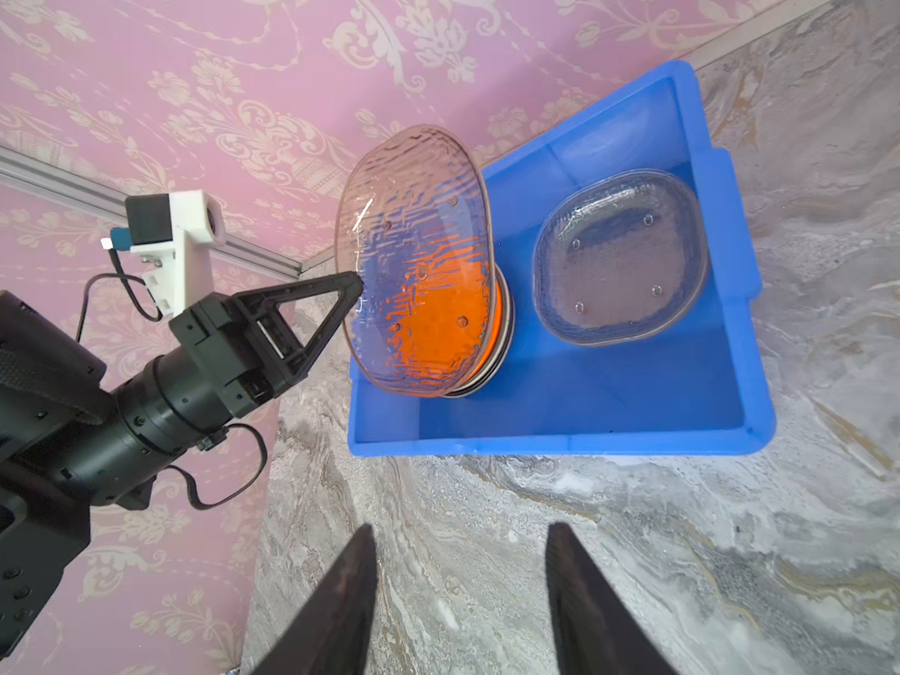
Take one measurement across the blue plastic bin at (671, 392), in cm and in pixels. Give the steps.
Real size ≈ 24.0 cm
Edges: (560, 124), (561, 454)
Size in the image = √((561 − 560)² + (454 − 124)²) = 330 px
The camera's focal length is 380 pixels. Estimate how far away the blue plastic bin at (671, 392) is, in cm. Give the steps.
Distance from the camera = focal length × real size / size in the image = 380 × 24.0 / 330 = 27.6 cm
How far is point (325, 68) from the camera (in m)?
0.41
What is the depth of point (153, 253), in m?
0.24
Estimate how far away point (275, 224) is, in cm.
71.4
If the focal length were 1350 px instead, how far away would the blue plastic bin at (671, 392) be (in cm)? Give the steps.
Distance from the camera = focal length × real size / size in the image = 1350 × 24.0 / 330 = 98.2 cm
